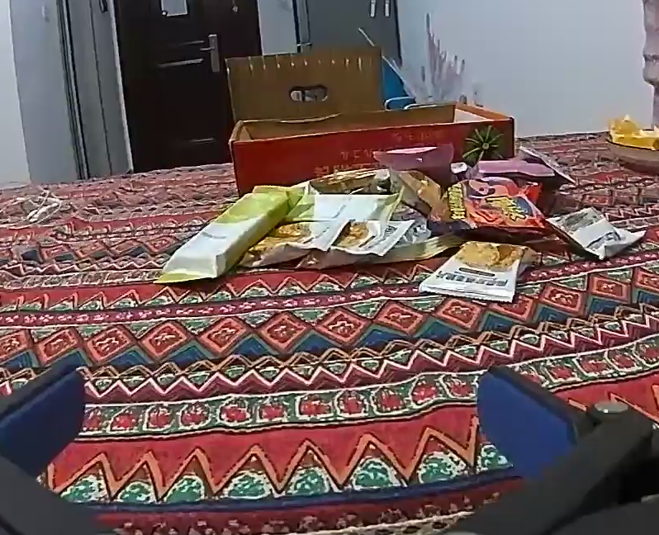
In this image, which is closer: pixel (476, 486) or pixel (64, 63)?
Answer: pixel (476, 486)
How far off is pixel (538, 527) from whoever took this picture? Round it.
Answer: 7 cm
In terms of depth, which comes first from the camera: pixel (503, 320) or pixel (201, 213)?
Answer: pixel (503, 320)
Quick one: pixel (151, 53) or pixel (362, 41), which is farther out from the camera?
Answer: pixel (151, 53)
